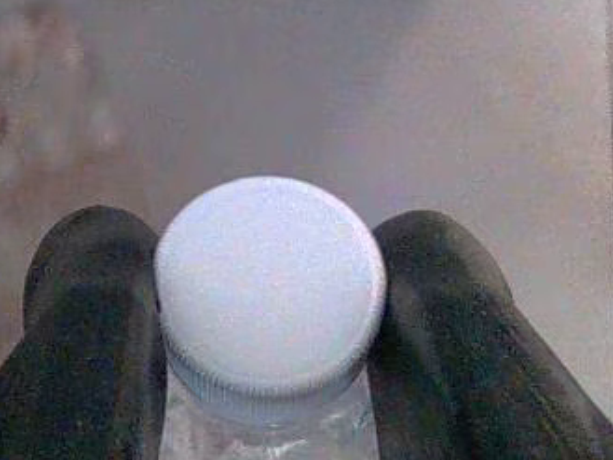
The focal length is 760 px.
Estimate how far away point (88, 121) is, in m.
0.653
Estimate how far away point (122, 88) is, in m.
0.647
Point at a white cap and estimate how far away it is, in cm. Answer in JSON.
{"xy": [267, 265], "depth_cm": 8.7}
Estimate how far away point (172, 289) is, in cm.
8.6
